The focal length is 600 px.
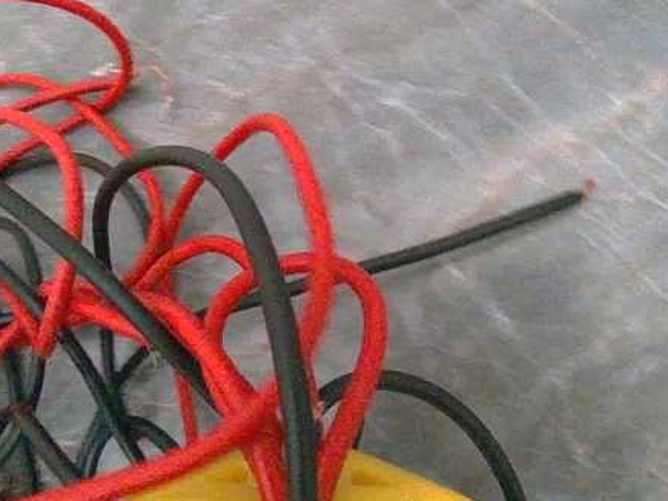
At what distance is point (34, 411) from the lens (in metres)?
0.157

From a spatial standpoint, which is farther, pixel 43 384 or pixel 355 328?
pixel 43 384

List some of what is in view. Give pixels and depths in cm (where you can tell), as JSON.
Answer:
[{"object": "cables", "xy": [142, 295]}, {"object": "grey tabletop", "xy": [610, 91], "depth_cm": 12.7}]

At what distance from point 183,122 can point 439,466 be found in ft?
0.339

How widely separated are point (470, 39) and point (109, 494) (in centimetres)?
11.6

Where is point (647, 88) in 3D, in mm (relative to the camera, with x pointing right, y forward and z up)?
(64, 125, 33)

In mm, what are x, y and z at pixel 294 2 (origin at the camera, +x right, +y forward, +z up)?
(-10, 149, 62)

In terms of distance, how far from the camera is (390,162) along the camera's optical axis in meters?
0.138

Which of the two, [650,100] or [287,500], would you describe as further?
[650,100]

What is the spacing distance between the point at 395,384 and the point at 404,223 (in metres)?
0.036

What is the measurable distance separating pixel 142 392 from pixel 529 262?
0.098 m

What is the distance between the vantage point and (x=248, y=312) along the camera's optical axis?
143 mm

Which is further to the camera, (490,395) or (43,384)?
(43,384)

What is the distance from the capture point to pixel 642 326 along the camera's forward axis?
0.121 meters

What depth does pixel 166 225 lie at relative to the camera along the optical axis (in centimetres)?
14.9

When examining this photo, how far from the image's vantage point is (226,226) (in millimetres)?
148

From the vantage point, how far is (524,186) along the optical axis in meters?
0.130

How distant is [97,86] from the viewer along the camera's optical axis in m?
0.159
